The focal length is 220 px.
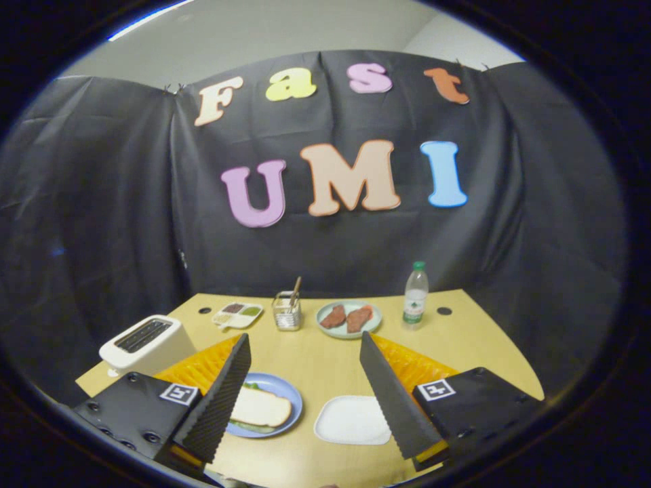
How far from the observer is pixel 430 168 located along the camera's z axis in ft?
2.334

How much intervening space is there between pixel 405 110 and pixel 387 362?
0.911m

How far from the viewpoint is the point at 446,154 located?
2.251 feet

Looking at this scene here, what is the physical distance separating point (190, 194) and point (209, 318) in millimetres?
645

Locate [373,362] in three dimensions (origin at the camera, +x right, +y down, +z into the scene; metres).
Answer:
(0.030, 0.080, 0.112)

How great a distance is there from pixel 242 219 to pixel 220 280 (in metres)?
0.367

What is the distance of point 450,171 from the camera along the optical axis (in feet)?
2.304

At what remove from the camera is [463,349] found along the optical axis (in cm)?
43.3

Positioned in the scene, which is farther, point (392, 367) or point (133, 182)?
point (133, 182)

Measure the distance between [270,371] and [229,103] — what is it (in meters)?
1.152

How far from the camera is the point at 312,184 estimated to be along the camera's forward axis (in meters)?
0.788

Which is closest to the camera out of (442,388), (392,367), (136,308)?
(442,388)

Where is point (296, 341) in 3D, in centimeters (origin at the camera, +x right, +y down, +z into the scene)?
(-7.6, 31.0, 56.0)

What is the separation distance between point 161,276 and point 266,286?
0.512 m

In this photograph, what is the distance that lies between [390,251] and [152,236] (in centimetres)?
101.8

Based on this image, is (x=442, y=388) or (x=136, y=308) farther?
(x=136, y=308)

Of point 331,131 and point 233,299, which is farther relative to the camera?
point 233,299

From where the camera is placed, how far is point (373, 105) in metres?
0.673

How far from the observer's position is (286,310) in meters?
0.602

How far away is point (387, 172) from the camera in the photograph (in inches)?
29.06

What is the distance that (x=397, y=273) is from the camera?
2.724ft

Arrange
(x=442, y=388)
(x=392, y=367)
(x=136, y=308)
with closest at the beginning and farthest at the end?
(x=442, y=388) < (x=392, y=367) < (x=136, y=308)

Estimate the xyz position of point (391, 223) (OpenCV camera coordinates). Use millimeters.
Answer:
(242, -87, 785)
